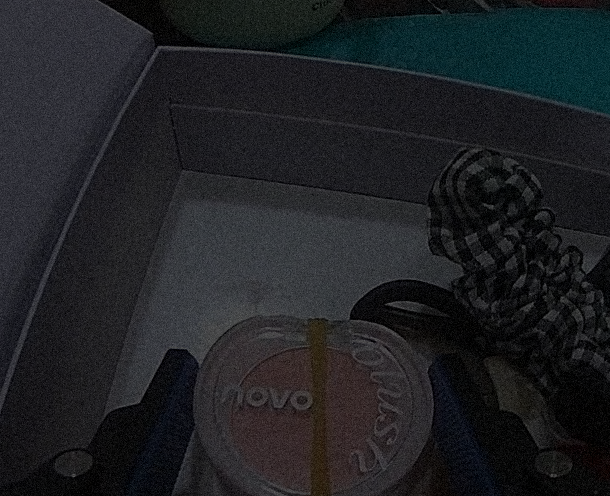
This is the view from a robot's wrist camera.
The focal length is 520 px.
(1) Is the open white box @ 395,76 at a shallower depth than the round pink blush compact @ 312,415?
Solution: No
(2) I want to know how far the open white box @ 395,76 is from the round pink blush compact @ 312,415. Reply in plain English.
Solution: Best guess: 9.2 centimetres.
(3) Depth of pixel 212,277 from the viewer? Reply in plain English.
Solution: Around 16.3 centimetres.
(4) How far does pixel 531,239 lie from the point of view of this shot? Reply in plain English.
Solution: Roughly 12.2 centimetres from the viewpoint.
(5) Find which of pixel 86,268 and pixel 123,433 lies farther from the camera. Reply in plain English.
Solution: Pixel 86,268 lies farther out.
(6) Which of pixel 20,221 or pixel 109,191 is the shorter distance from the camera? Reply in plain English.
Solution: That would be pixel 20,221.
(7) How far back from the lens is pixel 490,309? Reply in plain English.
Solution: Roughly 12.2 centimetres.
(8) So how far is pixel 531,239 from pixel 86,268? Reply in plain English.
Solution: Best guess: 10.9 centimetres.
